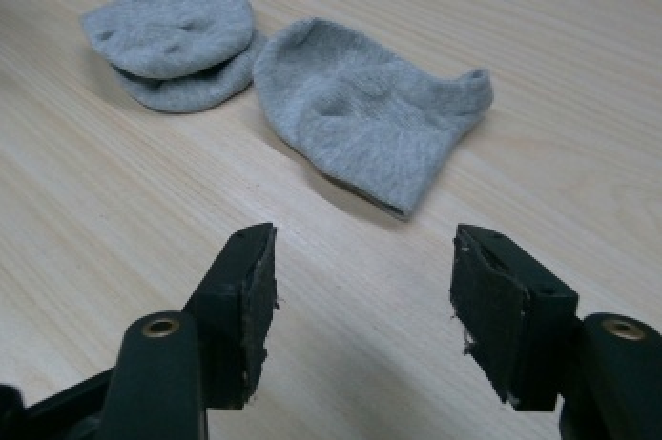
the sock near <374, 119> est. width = 90 millimetres
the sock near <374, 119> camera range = 179 millimetres
